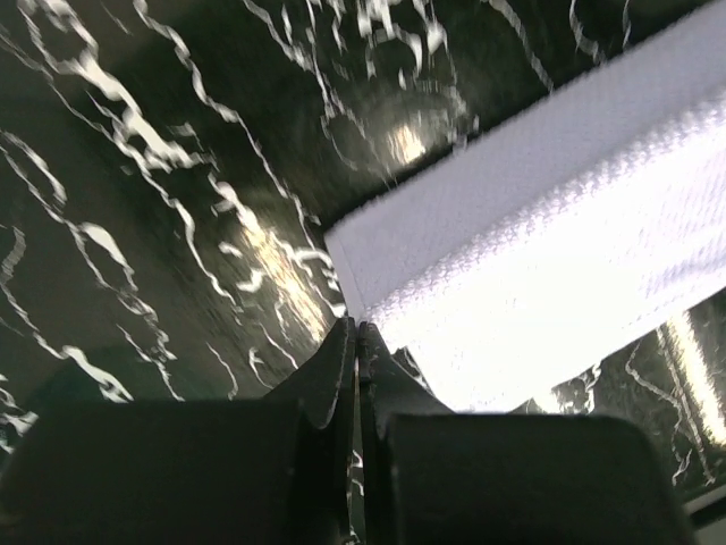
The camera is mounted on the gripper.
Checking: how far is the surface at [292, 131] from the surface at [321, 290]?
8.5cm
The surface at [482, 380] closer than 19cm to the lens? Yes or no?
no
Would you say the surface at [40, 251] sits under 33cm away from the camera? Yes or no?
yes
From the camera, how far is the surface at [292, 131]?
21.8cm
